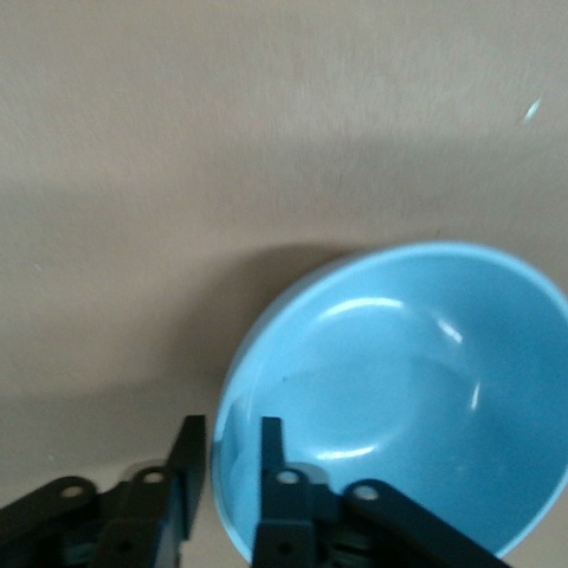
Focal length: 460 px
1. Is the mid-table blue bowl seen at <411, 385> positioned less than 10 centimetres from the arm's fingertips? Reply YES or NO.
YES
